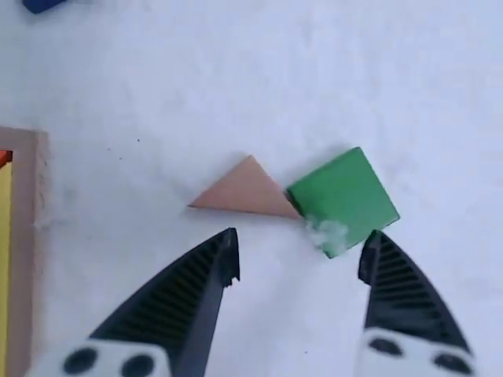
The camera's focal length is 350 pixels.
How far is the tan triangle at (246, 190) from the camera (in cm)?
15.0
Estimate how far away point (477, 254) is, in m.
0.16
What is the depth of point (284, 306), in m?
0.16
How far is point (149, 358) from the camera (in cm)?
7.3
